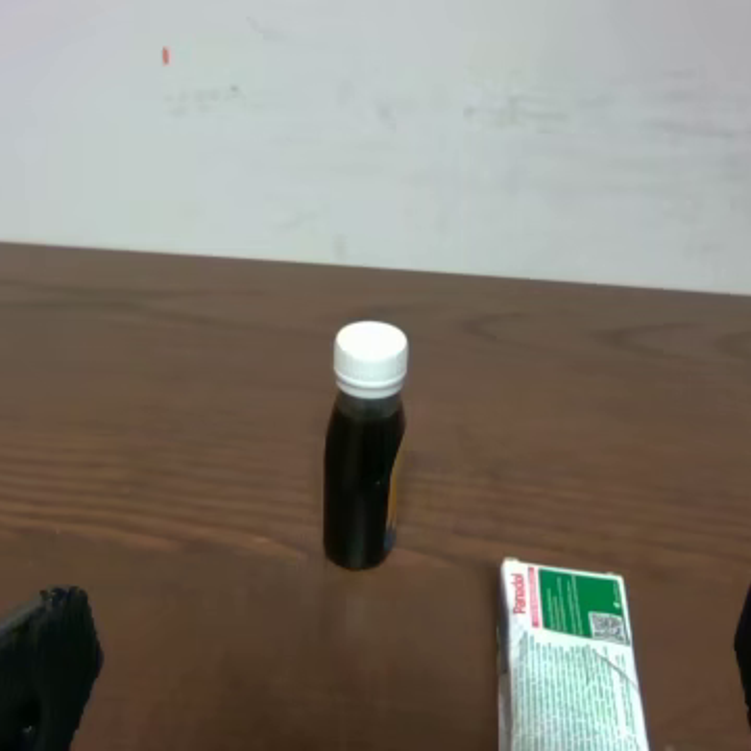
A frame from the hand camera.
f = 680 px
- gripper line to the green-and-white box at (570, 699), vertical (wrist cam): 13 cm down
- fingertip-to-small dark bottle at (366, 430) distance: 19 cm
- the white cap at (370, 343) z-depth: 27 cm
